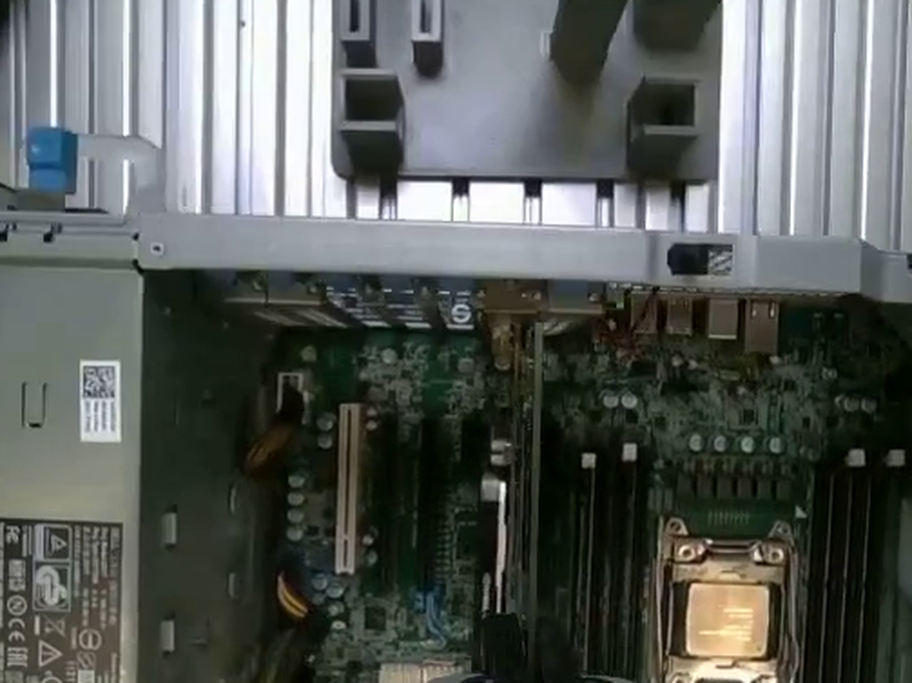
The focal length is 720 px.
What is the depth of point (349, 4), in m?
0.353
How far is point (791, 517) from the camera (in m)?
0.372
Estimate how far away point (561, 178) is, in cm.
38.3
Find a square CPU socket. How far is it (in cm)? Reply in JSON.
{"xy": [727, 616], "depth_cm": 36.7}
